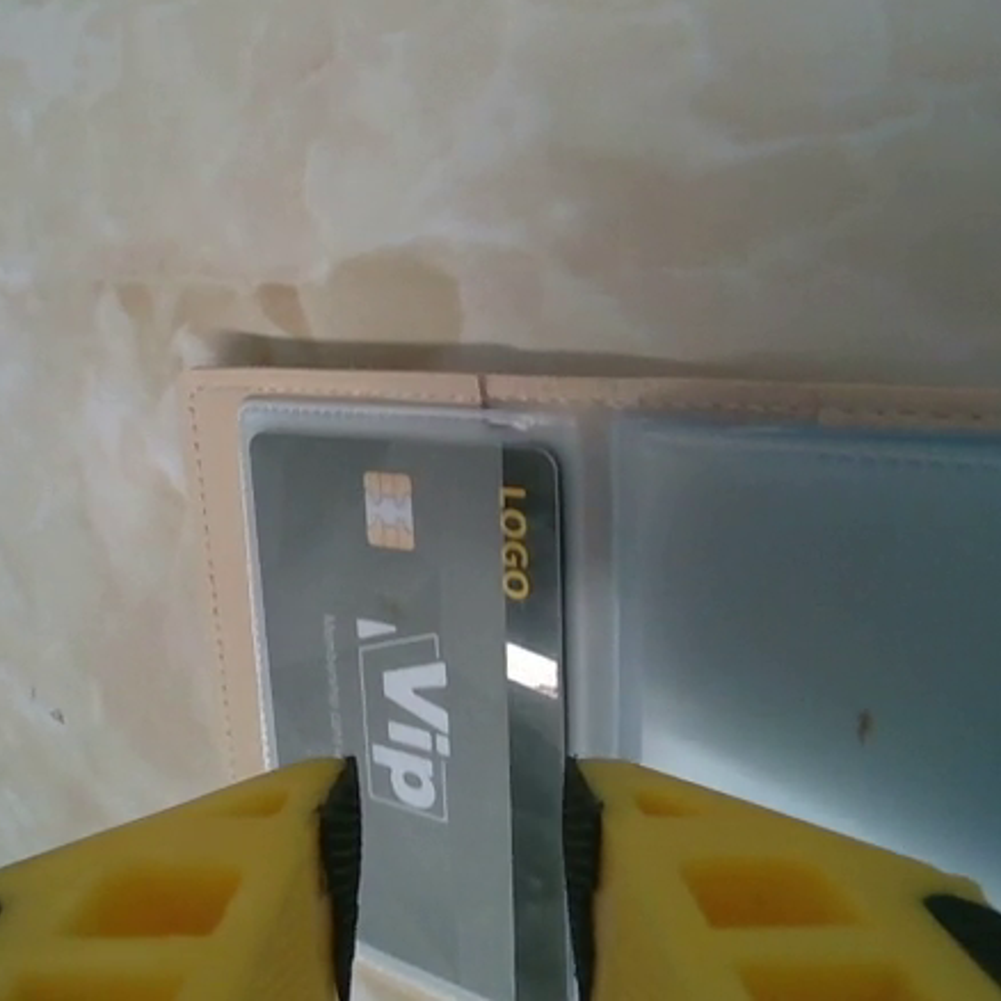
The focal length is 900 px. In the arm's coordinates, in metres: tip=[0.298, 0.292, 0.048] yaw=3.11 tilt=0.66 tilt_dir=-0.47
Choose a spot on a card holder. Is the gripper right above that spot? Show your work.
Card holder: pixel (869, 613)
Spot straight below the gripper: (595, 694)
Offset right in the image ~ 0.032 m
Offset up in the image ~ 0.017 m
Image right, in the arm's axes = (cos(yaw), sin(yaw)) = (cos(3.11), sin(3.11)) = (-1.000, 0.032)
Image up, in the arm's axes = (-sin(yaw), cos(yaw)) = (-0.032, -1.000)
Move = offset right * image right + offset up * image up = 0.032 * (-1.000, 0.032) + 0.017 * (-0.032, -1.000) = (-0.033, -0.016) m
Goal = tip + move = (0.298, 0.292) + (-0.033, -0.016) = (0.265, 0.276) m
Distance to move = sqrt((-0.033)**2 + (-0.016)**2) = 0.037 m
Lined up (within 0.02 m)? 0.037 >= 0.02, so no
